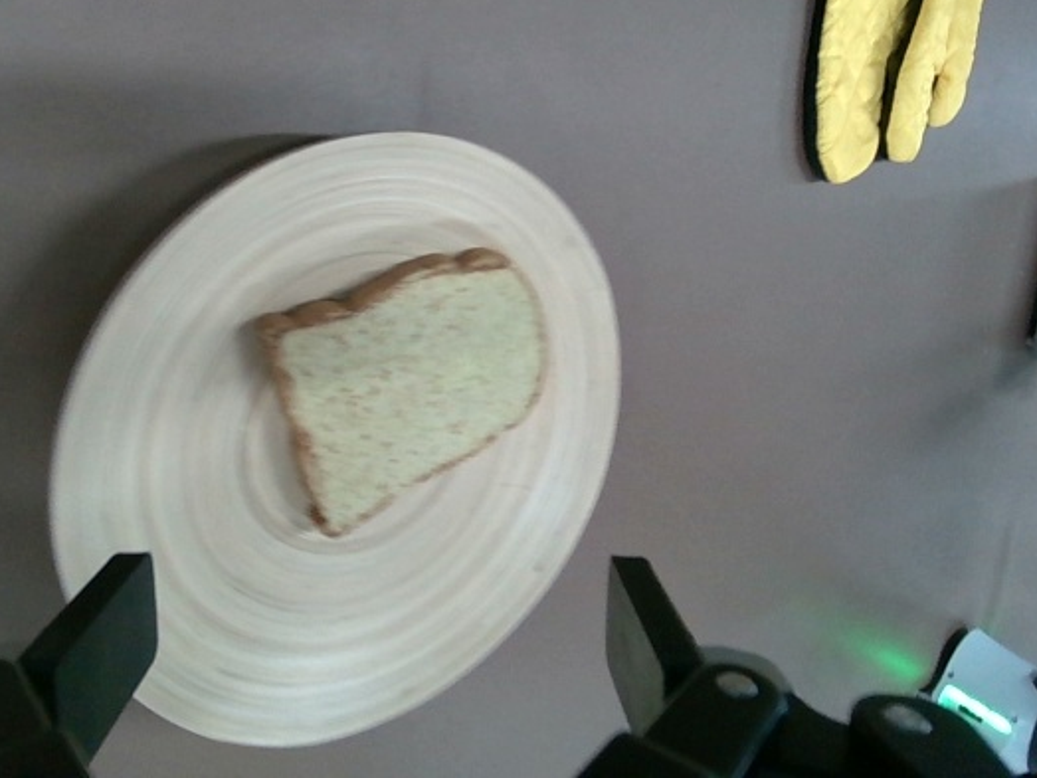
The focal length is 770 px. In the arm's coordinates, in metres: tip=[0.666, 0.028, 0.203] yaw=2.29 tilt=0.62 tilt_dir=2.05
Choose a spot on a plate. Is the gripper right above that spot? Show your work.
Plate: pixel (187, 422)
Spot straight below the gripper: (150, 388)
Gap right in the image ≈ 0.015 m
Gap up in the image ≈ -0.021 m
Image right, in the arm's axes = (cos(yaw), sin(yaw)) = (cos(2.29), sin(2.29)) = (-0.659, 0.752)
Image up, in the arm's axes = (-sin(yaw), cos(yaw)) = (-0.752, -0.659)
Move = gap right × image right + gap up × image up = 0.015 × (-0.659, 0.752) + (-0.021) × (-0.752, -0.659) = (0.006, 0.025) m
Target = tip + move = (0.666, 0.028) + (0.006, 0.025) = (0.672, 0.053) m
Length of the move = √(0.006² + 0.025²) = 0.026 m
Lined up (within 0.02 m)? 0.026 ≥ 0.02, so no
